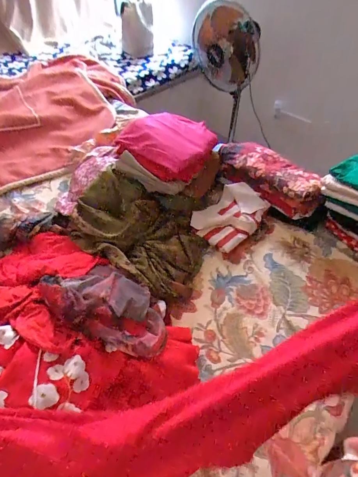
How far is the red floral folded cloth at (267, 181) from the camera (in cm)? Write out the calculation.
Edges: (218, 150), (319, 204)
Real size: about 35.7 cm
Size in pixels = sqrt((319 - 218)^2 + (204 - 150)^2) = 115 px
Focal length: about 310 px
Distance from the camera = focal length * real size / size in pixels = 310 * 35.7 / 115 = 96.2 cm
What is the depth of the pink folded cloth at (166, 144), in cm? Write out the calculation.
Edges: (128, 123), (202, 168)
Real size: about 25.3 cm
Size in pixels = sqrt((202 - 128)^2 + (168 - 123)^2) = 87 px
Distance from the camera = focal length * real size / size in pixels = 310 * 25.3 / 87 = 90.1 cm
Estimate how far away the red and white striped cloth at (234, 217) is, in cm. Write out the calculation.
Edges: (204, 239), (257, 193)
Real size: about 20.3 cm
Size in pixels = sqrt((257 - 204)^2 + (239 - 193)^2) = 70 px
Distance from the camera = focal length * real size / size in pixels = 310 * 20.3 / 70 = 89.9 cm
